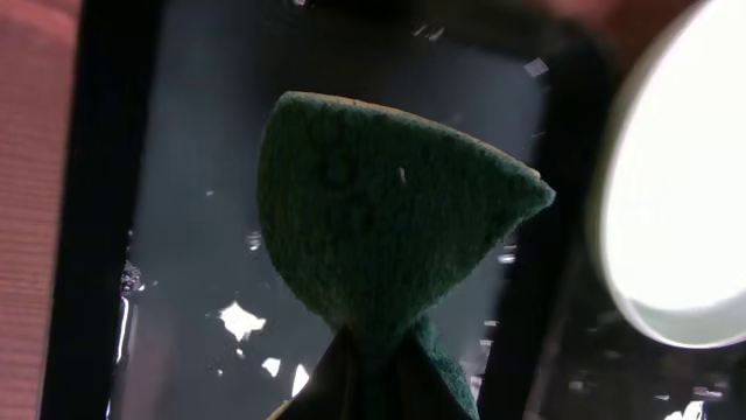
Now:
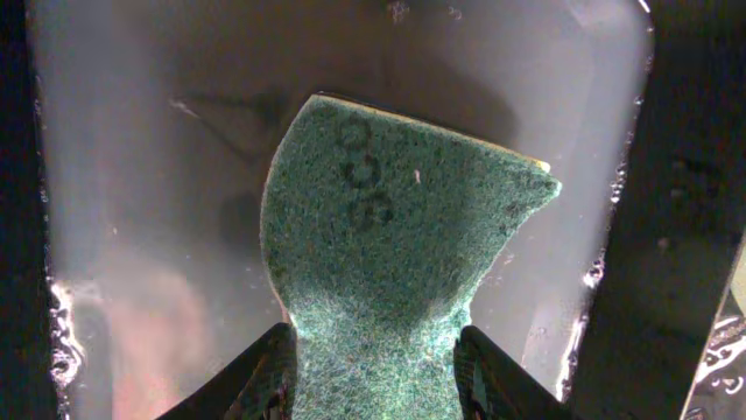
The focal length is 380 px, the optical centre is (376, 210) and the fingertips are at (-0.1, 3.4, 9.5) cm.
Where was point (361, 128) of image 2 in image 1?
[334, 125]
